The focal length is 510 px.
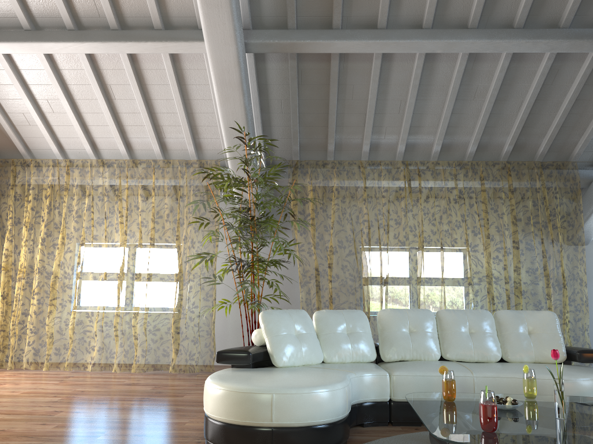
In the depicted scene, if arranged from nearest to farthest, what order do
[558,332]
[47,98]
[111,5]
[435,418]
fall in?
1. [435,418]
2. [558,332]
3. [111,5]
4. [47,98]

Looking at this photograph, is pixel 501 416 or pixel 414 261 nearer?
pixel 501 416

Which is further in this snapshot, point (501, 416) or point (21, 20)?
point (21, 20)

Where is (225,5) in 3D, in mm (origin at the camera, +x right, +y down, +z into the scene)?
(-576, -1759, 4166)

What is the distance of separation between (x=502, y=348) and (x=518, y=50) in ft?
9.02

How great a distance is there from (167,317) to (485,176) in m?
8.59

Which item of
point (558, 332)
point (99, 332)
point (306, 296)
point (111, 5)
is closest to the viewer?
point (558, 332)

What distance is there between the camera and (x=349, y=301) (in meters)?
11.8

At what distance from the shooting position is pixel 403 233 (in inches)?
464

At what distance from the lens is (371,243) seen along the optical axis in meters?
12.0

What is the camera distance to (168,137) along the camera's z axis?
6238 mm

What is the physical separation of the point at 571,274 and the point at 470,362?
846cm

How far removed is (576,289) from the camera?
36.1 ft

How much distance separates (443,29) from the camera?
485 cm

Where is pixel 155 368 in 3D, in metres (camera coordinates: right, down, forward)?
(-3.56, 3.71, 12.96)

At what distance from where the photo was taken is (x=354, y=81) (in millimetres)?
5481

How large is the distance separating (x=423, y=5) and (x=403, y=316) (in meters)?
2.85

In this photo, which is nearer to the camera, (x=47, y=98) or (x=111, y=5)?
(x=111, y=5)

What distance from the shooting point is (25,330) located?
564 inches

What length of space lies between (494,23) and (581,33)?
2.56ft

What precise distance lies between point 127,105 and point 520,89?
4.34 m

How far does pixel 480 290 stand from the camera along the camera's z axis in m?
11.2

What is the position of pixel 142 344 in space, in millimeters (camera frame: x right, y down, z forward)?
(-3935, 3150, 13145)
